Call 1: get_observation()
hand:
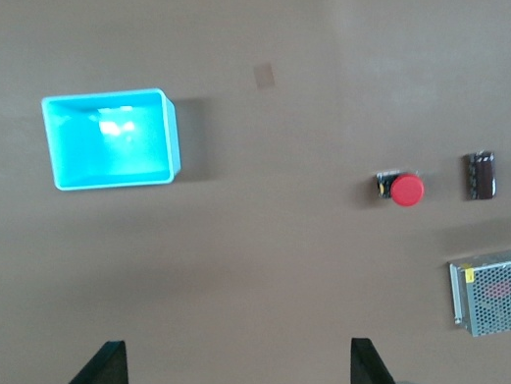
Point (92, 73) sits 0.509 meters from the camera.
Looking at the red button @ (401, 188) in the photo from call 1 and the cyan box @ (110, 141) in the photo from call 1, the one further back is the cyan box.
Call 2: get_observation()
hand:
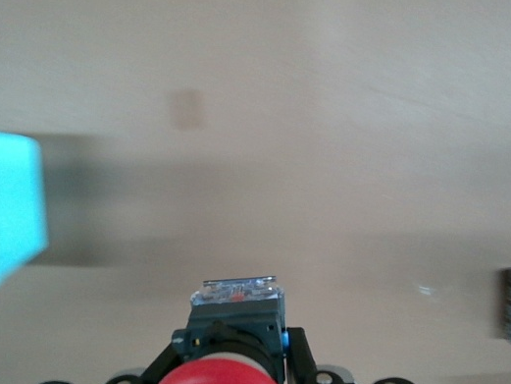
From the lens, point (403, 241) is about 0.306 meters away.
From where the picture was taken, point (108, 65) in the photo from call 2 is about 0.296 meters away.
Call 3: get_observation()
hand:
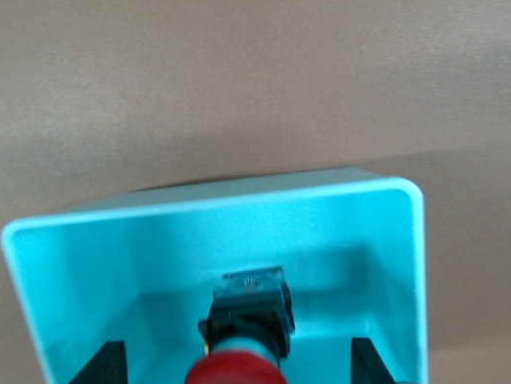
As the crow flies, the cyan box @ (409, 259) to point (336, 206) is 0.065 meters.
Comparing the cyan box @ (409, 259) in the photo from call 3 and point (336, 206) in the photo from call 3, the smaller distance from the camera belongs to the cyan box @ (409, 259) in the photo from call 3.
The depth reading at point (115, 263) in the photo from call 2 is 0.320 meters.
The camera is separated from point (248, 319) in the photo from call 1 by 0.548 meters.
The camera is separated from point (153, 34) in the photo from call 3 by 0.182 meters.
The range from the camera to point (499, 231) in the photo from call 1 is 0.517 meters.
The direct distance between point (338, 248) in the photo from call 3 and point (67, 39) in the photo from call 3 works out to 0.169 meters.
